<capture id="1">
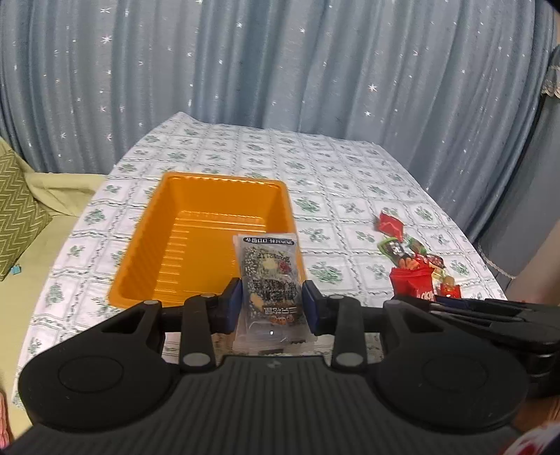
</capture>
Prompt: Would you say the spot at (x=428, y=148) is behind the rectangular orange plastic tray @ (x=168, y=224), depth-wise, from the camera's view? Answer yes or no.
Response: Yes

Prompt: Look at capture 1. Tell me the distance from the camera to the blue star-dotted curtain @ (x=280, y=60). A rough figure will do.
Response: 735 mm

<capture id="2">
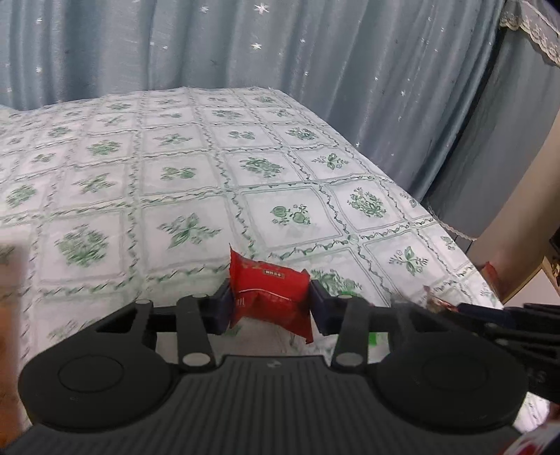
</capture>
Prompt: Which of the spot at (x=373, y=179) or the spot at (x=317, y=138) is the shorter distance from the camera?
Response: The spot at (x=373, y=179)

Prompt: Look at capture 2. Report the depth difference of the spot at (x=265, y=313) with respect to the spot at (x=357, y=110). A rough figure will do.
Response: -641 mm

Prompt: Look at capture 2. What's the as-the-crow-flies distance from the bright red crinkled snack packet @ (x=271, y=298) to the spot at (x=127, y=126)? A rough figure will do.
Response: 361 mm

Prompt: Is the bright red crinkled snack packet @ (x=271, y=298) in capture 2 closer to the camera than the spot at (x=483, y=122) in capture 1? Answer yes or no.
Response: Yes

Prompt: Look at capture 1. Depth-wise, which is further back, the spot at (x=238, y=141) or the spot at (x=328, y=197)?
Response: The spot at (x=238, y=141)

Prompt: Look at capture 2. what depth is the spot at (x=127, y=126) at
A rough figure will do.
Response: 343 mm

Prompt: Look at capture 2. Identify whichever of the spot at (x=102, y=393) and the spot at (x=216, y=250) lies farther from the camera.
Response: The spot at (x=216, y=250)

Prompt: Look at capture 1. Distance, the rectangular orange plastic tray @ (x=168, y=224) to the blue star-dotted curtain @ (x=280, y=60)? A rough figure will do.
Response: 656 mm

